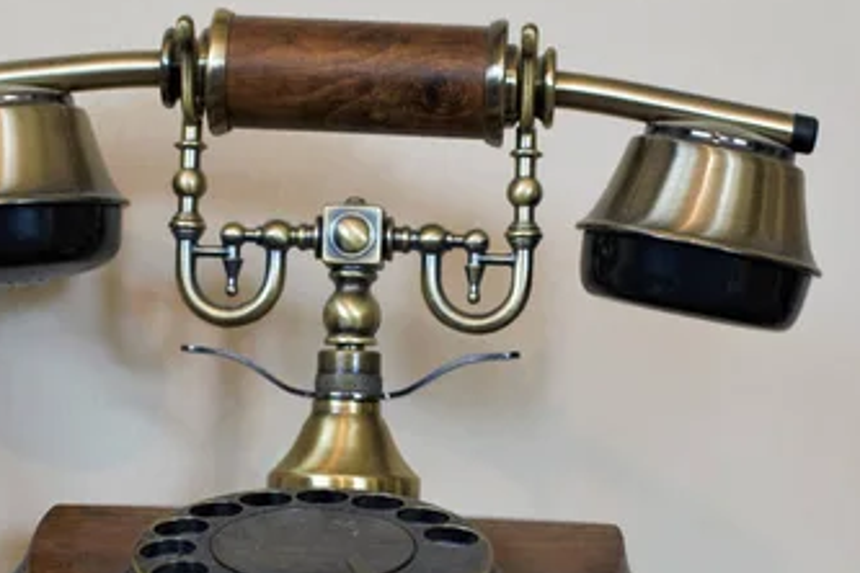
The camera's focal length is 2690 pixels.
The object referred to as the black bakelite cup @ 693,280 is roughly 67 mm long.
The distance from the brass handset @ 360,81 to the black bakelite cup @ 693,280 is 117 mm.
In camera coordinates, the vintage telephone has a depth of 749 mm.
